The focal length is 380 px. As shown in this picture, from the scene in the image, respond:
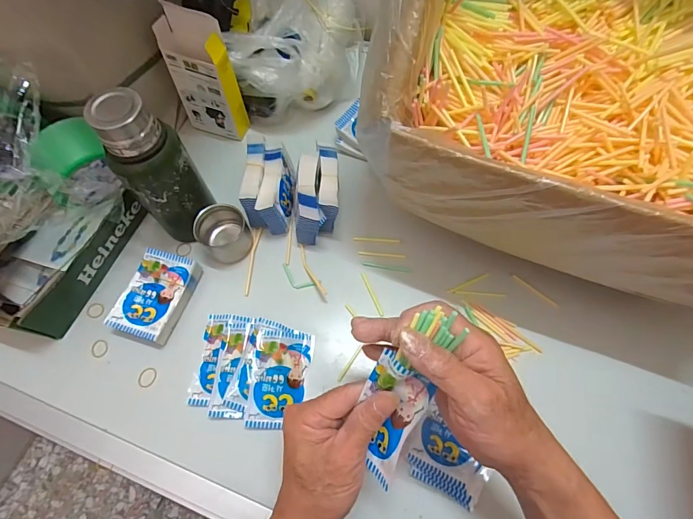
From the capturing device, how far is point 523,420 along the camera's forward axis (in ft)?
0.819

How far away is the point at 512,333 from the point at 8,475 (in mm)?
1257

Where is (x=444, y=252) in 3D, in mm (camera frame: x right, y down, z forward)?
(130, -9, 508)

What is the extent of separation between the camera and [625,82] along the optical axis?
1.129 ft

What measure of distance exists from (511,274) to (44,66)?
0.600 meters

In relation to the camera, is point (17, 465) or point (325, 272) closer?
point (325, 272)

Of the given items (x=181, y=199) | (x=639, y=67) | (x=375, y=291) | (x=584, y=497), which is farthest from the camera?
(x=375, y=291)

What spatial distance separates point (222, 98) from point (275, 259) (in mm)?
235

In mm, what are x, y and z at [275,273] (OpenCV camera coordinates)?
(-92, 18, 496)

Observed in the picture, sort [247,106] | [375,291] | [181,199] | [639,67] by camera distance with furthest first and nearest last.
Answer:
1. [247,106]
2. [375,291]
3. [181,199]
4. [639,67]

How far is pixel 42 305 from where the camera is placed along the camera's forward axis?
0.415 meters

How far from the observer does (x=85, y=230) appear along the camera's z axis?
495 millimetres

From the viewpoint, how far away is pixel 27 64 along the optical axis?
40.3 cm

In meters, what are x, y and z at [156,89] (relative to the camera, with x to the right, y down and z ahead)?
(-0.275, -0.247, 0.553)

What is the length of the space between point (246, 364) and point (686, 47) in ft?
1.728

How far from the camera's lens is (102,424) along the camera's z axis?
46.0cm

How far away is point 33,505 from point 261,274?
1.004m

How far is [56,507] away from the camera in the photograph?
94.8 centimetres

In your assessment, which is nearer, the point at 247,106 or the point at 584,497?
the point at 584,497

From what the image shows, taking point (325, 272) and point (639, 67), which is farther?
point (325, 272)

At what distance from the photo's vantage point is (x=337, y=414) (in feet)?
0.988

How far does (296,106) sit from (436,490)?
54.6 cm

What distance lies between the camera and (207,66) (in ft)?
1.592
